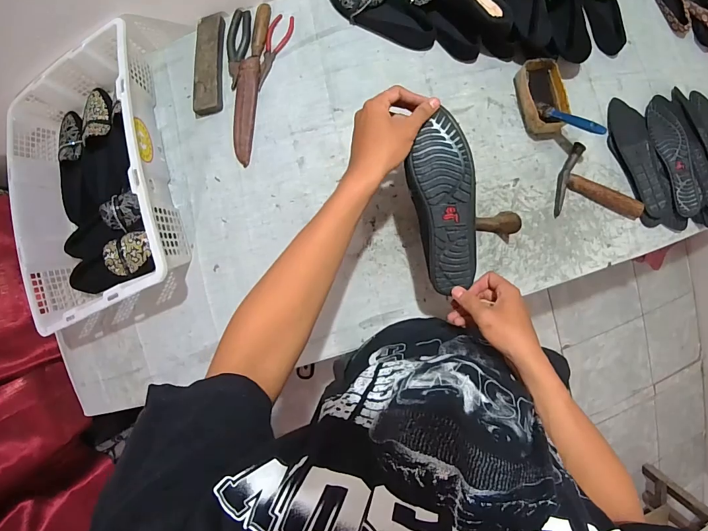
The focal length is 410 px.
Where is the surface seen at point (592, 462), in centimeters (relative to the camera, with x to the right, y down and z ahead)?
(24.8, 22.4, 35.2)

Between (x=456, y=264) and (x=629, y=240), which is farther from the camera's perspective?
(x=629, y=240)

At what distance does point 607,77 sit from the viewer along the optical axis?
0.627 m

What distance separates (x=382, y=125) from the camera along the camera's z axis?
44.0cm

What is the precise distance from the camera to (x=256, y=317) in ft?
1.266

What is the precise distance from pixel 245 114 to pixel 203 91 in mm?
96

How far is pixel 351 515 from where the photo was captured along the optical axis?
0.209 m

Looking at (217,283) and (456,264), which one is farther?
(217,283)

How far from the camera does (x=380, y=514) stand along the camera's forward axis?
208 millimetres

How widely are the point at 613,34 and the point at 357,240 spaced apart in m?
0.668

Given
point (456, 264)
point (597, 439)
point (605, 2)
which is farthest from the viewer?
point (605, 2)

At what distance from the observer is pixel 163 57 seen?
0.702 metres

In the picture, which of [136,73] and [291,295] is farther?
[136,73]

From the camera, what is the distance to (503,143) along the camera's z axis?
0.657m

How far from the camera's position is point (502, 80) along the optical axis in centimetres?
65.3

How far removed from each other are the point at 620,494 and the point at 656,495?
161.6 centimetres

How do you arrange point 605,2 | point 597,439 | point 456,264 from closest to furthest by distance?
1. point 597,439
2. point 456,264
3. point 605,2

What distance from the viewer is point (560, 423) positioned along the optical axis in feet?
1.276

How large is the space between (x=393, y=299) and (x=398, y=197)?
0.172 metres

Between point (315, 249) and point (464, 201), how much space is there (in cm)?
19.9

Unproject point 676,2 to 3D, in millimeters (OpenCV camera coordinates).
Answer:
(680, -601, 546)

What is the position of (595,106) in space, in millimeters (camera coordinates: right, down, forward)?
(447, -307, 631)

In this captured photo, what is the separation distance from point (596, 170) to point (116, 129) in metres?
0.934
